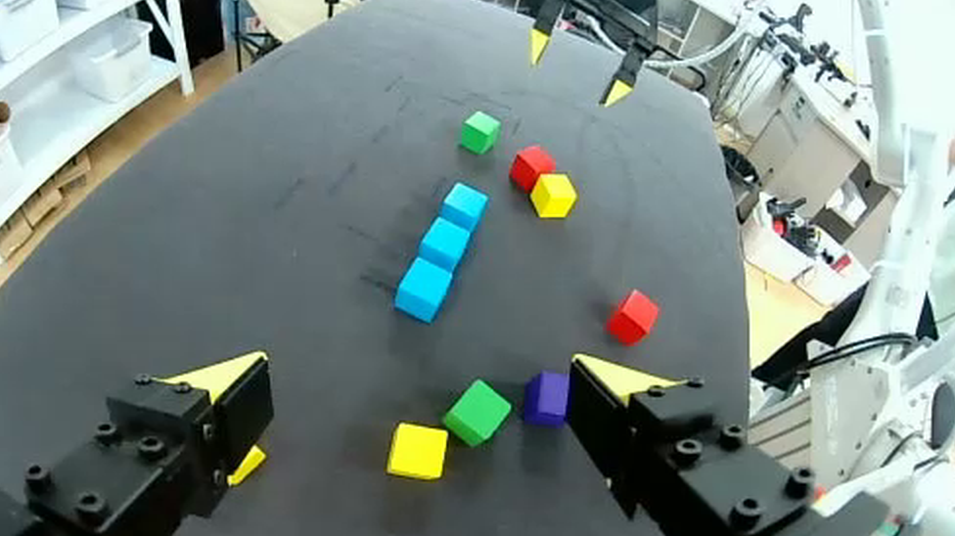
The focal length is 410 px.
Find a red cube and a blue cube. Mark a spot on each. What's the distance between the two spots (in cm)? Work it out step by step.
Red cube: at (636, 313), depth ≈ 29.6 cm
Blue cube: at (423, 288), depth ≈ 28.6 cm
Gap across the image ≈ 17.7 cm
Depth gap = 29.6 - 28.6 = 1.0 cm
Straight-line distance = √(gap across the image² + depth gap²) = √(17.7² + 1.0²) = 17.7 cm
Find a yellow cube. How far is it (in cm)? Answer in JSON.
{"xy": [419, 446], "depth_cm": 21.4}
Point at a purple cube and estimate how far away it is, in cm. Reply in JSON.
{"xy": [545, 407], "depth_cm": 23.9}
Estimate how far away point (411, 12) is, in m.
0.68
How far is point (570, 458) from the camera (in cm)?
24.1
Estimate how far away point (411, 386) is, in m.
0.27
